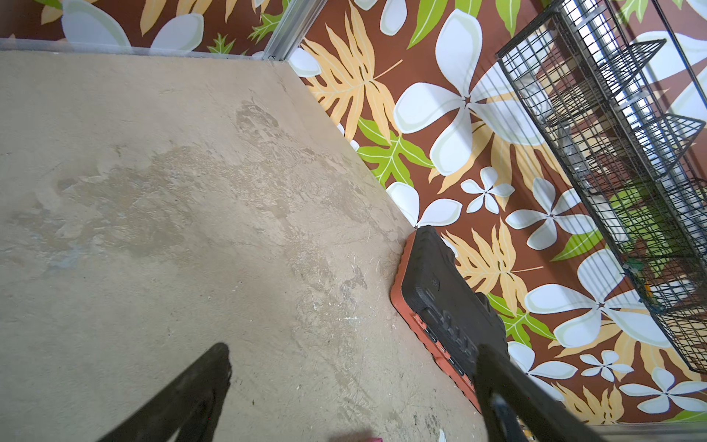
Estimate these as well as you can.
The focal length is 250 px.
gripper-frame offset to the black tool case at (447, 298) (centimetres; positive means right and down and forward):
(+15.3, +19.1, +23.1)
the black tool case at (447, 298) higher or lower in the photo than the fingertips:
higher
